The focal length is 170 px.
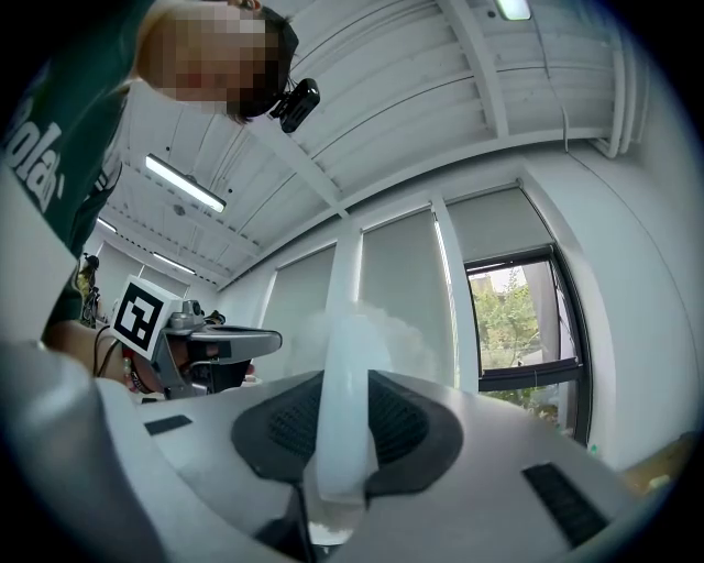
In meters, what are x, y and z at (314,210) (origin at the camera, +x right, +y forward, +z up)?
(-0.466, 1.906, 0.940)

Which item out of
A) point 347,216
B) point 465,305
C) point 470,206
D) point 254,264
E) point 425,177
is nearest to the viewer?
point 465,305

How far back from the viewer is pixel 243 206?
1.84 metres

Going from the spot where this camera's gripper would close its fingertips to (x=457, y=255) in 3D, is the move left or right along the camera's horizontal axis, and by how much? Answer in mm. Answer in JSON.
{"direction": "right", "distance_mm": 624}

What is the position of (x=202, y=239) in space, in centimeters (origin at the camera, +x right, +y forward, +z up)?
(-280.5, 245.6, 90.8)

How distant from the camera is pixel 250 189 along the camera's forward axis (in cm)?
162.5

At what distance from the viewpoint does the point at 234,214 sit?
1.97 meters

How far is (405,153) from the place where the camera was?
47.28 inches

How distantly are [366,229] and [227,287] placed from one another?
4.50 metres

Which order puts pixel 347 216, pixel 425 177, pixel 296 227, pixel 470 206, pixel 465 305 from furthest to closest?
pixel 296 227
pixel 347 216
pixel 425 177
pixel 470 206
pixel 465 305

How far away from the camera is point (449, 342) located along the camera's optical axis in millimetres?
886

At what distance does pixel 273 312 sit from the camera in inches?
86.98

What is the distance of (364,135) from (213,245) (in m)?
3.21

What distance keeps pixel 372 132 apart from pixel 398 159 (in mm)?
340

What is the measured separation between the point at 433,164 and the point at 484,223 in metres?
0.63

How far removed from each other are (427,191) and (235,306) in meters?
3.71

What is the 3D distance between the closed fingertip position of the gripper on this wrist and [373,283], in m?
1.33

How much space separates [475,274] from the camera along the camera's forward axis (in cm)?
105.2

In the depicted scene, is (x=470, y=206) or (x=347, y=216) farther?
(x=347, y=216)

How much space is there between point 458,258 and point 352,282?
869 mm

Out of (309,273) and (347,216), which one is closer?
(347,216)

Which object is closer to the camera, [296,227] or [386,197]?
[386,197]

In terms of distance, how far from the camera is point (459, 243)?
109.1cm

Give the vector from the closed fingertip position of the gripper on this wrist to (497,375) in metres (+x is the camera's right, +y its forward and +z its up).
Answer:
(0.840, 0.600, -0.452)

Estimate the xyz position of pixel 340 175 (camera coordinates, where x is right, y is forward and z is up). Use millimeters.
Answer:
(-117, 1482, 1120)

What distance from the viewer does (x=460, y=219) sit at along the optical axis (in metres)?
1.15

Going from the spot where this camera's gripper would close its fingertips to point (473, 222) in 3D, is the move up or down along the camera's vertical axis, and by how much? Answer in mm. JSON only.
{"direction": "up", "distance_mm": 552}
